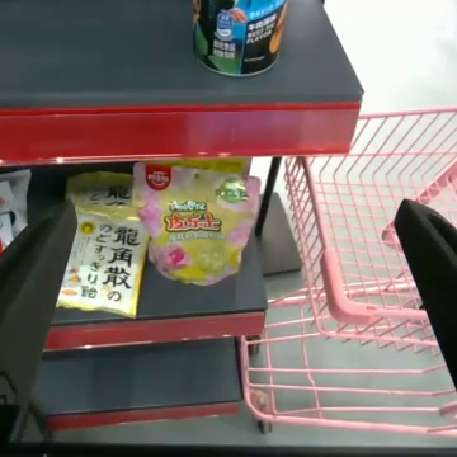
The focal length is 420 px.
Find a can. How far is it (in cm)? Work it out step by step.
Position in the image: (238, 24)
Opposite edges: (193, 38), (281, 38)
Apparent span = 281 - 193 = 88 px
Actual span ~ 6.2 cm
Distance = focal length * actual span / apparent span = 420 * 6.2 / 88 = 29.6 cm
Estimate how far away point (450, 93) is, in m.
1.800
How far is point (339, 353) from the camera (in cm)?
111.9
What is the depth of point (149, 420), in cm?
100.9
